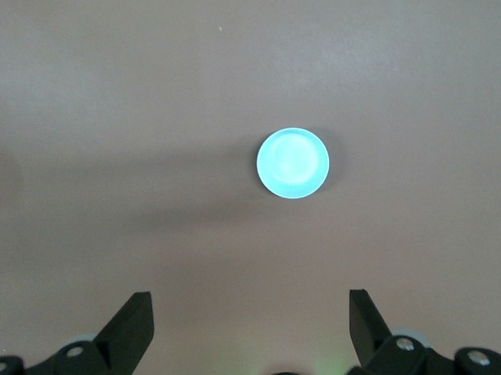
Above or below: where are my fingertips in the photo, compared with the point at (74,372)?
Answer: Above
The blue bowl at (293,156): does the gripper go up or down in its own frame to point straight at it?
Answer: up
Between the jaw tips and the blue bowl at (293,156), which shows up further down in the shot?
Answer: The jaw tips
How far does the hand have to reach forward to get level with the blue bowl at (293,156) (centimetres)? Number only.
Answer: 43.2
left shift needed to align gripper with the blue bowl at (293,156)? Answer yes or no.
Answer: No
